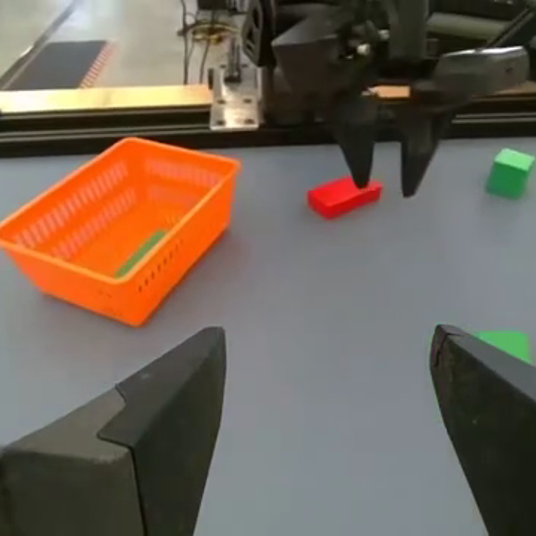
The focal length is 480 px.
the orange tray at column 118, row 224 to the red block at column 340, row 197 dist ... 19 cm.
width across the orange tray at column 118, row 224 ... 15 cm.
